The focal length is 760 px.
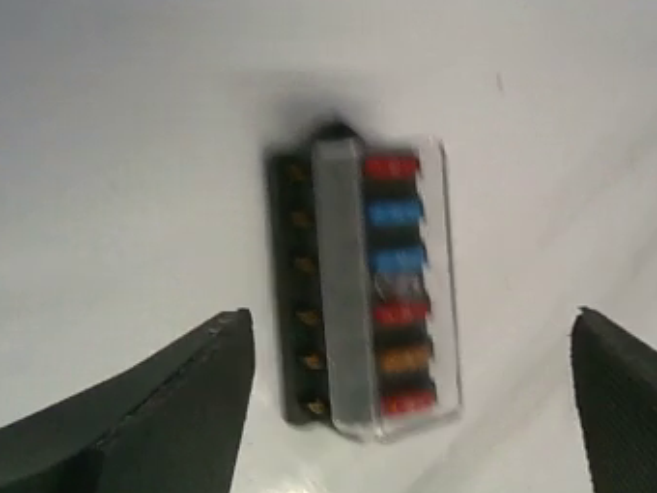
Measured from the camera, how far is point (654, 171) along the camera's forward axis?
383mm

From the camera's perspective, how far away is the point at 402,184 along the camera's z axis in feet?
0.80

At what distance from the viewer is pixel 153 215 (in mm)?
238

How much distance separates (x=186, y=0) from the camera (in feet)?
0.79

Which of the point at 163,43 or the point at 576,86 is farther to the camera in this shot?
the point at 576,86

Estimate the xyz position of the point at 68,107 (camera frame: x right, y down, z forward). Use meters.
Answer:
(-0.074, -0.040, 0.224)

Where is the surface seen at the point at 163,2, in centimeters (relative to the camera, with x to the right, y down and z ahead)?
(-5.0, -7.5, 23.8)

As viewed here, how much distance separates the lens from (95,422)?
3.69 inches

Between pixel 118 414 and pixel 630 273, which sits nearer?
pixel 118 414

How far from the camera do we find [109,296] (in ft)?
0.76

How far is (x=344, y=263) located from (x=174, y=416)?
0.14 meters

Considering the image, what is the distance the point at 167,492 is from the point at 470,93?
0.24m

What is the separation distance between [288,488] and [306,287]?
7.0 cm

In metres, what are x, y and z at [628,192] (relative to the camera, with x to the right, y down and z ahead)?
(0.153, -0.027, 0.371)

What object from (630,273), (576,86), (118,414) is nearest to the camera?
(118,414)

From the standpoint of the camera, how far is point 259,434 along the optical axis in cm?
25.9

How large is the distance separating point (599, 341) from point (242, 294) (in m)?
0.15

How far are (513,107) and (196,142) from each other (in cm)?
14.8

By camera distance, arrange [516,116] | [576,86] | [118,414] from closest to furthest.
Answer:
1. [118,414]
2. [516,116]
3. [576,86]

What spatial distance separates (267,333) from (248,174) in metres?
0.05

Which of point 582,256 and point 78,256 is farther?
point 582,256

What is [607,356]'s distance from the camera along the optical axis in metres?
0.12

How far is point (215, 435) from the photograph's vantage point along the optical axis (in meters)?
0.13
